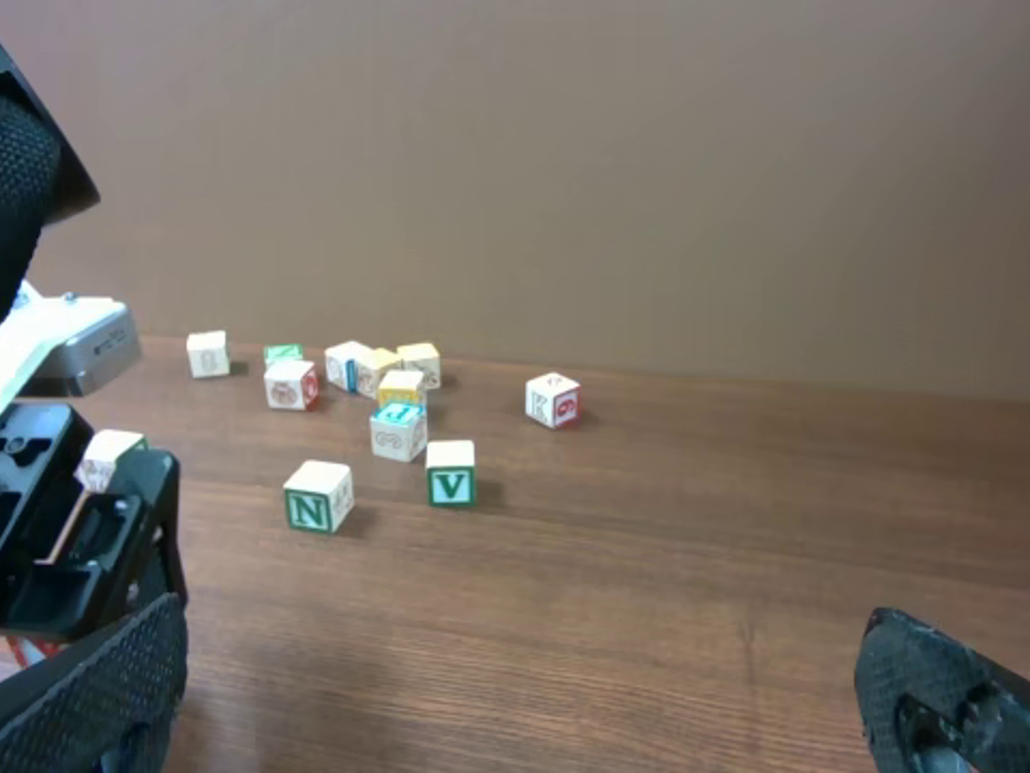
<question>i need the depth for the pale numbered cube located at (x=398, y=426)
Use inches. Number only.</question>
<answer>18.8</answer>
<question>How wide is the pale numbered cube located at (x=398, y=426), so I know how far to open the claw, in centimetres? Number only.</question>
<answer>3.7</answer>
